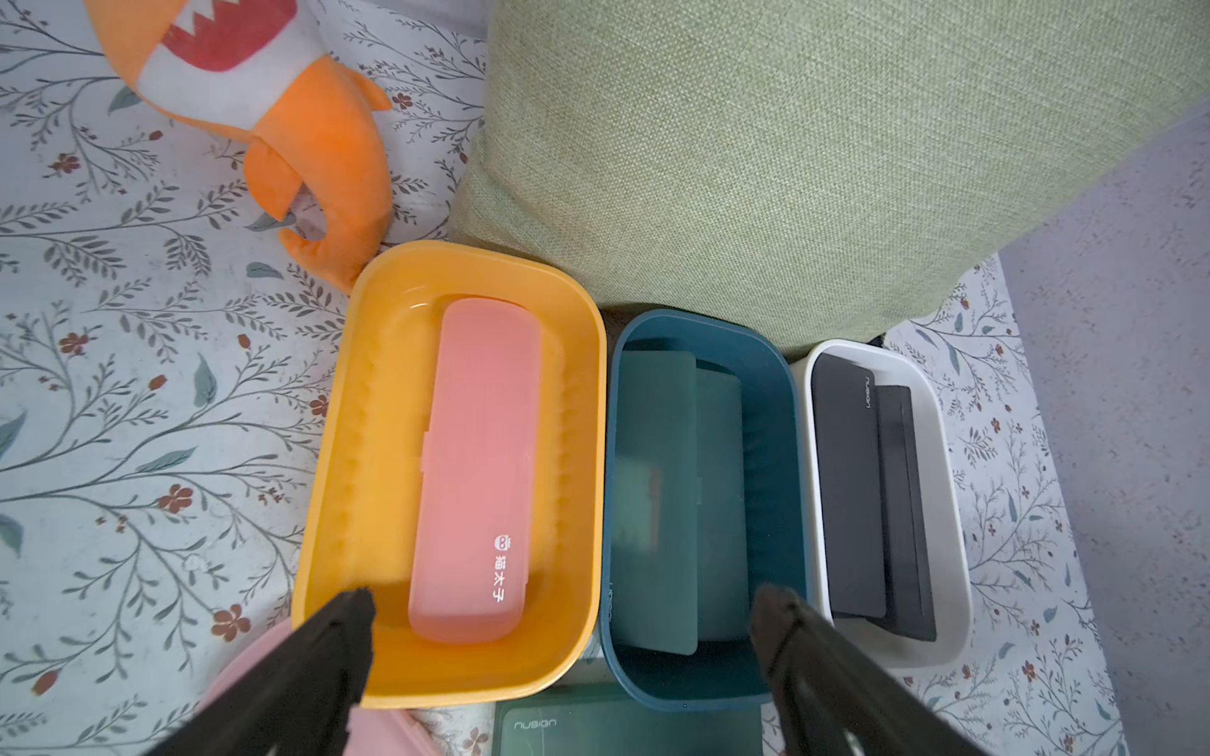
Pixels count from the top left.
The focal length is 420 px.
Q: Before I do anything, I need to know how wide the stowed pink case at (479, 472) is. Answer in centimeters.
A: around 7.5 cm
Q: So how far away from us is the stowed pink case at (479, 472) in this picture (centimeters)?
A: around 28.6 cm
